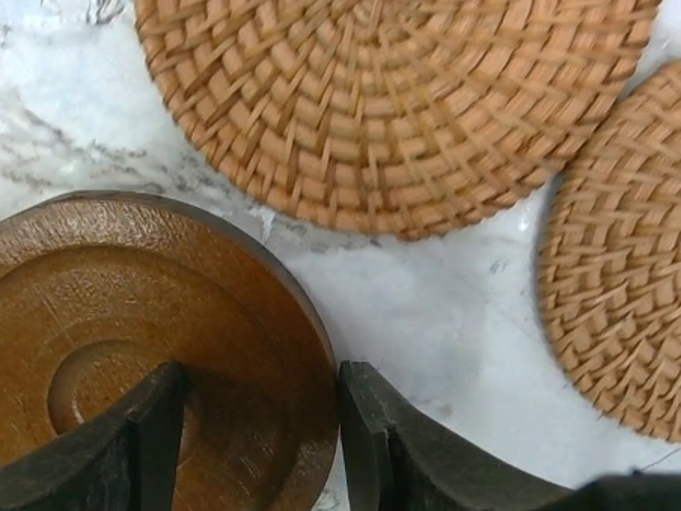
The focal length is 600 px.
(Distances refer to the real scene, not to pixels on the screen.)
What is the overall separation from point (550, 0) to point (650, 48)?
0.085ft

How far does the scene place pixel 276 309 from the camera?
5.44 inches

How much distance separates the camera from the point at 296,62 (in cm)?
12.8

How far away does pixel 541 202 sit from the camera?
0.141 meters

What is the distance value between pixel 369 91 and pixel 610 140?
53 mm

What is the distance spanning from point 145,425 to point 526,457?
0.107 m

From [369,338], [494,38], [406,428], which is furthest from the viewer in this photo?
[369,338]

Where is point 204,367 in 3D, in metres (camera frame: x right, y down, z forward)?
(-0.033, 0.027, 0.141)

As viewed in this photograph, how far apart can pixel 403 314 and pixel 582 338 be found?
43mm

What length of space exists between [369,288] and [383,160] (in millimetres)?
32

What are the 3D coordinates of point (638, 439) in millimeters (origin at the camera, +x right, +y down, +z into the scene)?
(78, 48, 158)

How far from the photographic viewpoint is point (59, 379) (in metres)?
0.140

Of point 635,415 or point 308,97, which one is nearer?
point 308,97

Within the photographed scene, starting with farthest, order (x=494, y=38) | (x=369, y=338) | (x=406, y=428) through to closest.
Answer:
1. (x=369, y=338)
2. (x=494, y=38)
3. (x=406, y=428)

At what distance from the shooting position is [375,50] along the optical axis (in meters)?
0.127

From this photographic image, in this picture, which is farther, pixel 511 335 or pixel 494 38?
pixel 511 335

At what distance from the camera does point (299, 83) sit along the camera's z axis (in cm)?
12.9

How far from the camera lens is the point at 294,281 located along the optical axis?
0.474 feet

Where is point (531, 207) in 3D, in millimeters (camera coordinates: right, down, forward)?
(44, -11, 141)

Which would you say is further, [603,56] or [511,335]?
[511,335]

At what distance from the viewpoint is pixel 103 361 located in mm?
141

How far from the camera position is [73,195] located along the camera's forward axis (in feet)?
0.438
